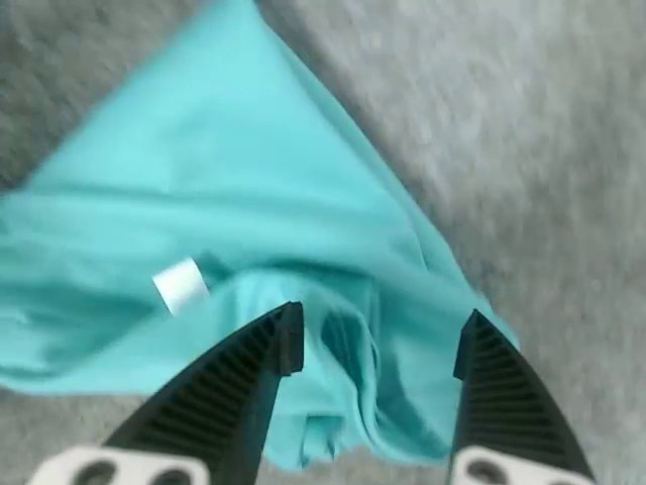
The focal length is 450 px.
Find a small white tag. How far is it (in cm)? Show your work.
Location: (180, 286)
Endpoints: (160, 297), (201, 274)
Size in the image = sqrt((201 - 160)**2 + (297 - 274)**2) = 47 px
Actual size ~ 1.7 cm
Depth = focal length * actual size / size in the image = 450 * 1.7 / 47 = 16.3 cm
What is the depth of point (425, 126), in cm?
16.3
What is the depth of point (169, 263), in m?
0.158
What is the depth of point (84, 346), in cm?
16.0
